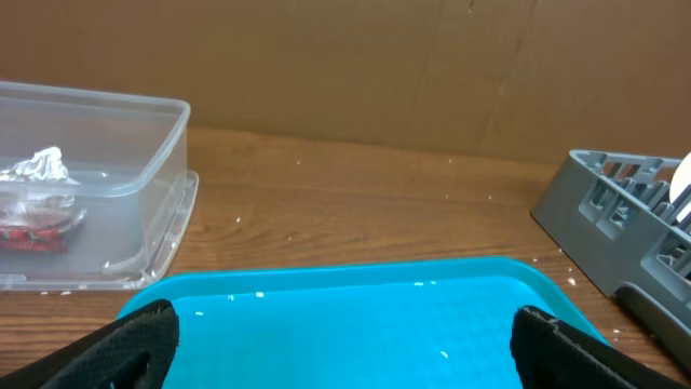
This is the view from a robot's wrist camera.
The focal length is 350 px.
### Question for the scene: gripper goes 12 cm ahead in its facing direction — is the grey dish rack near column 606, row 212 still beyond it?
yes

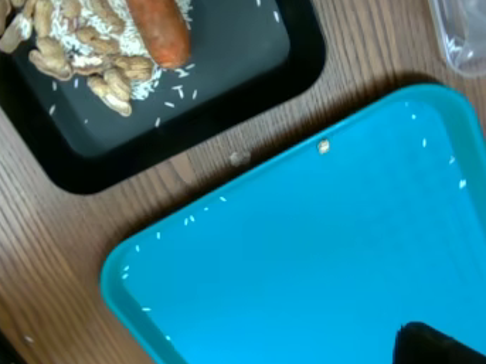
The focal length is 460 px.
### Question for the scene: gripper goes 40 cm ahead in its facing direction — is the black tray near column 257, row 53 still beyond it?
no

